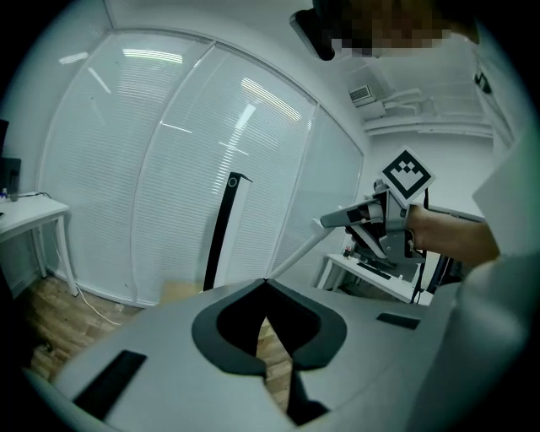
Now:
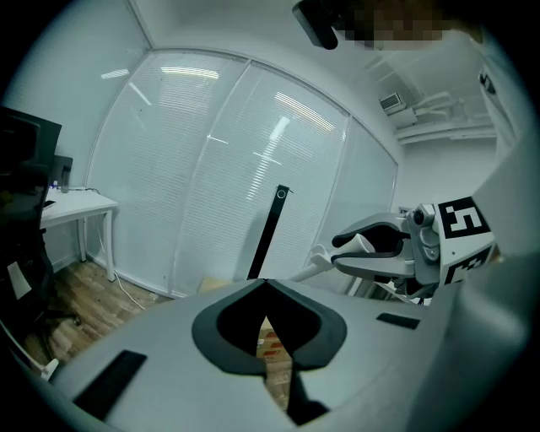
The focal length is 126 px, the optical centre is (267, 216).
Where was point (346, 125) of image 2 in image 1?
[312, 113]
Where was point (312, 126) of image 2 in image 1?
[276, 111]
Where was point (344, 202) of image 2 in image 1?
[310, 192]
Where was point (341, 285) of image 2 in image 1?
[311, 276]
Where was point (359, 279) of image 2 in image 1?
[328, 268]
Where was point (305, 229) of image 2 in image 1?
[270, 221]
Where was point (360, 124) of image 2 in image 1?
[328, 113]
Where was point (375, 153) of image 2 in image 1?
[342, 143]
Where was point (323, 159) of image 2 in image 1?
[287, 147]
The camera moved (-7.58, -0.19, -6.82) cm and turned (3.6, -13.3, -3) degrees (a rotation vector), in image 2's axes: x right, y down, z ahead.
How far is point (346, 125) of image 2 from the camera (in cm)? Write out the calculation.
Same point in image 1: (312, 113)
Lens distortion: too large to triangulate
Depth by eye ~ 106.5 cm
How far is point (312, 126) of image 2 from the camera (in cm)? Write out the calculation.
Same point in image 1: (276, 111)
Lens distortion: too large to triangulate
Depth by eye ~ 98.2 cm
